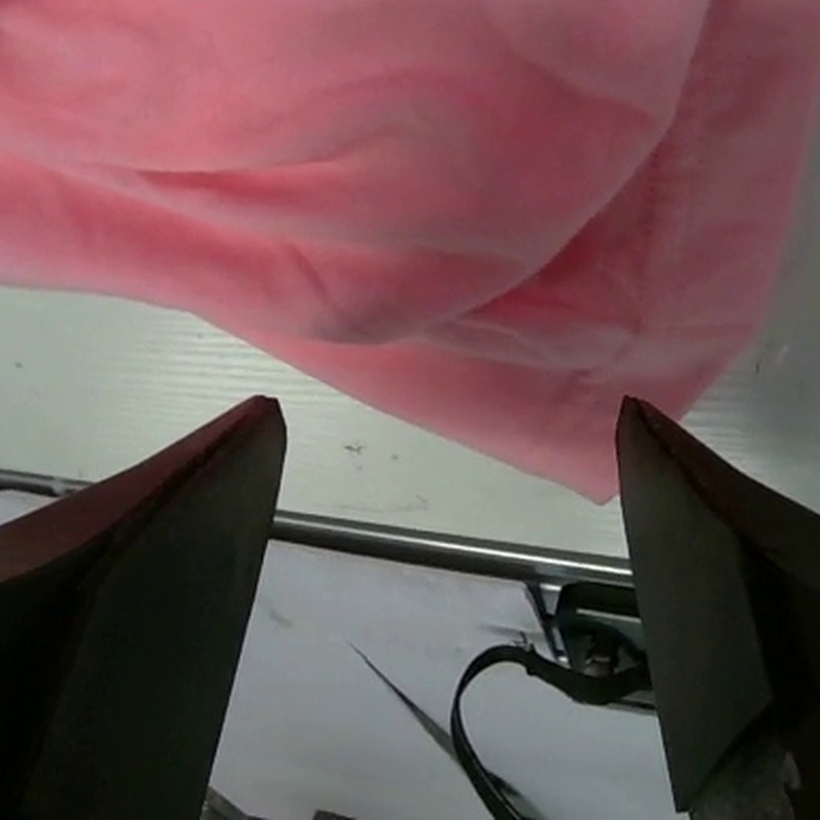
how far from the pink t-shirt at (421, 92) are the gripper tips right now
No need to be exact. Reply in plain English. Right now, the pink t-shirt at (421, 92) is 2 in from the gripper tips.
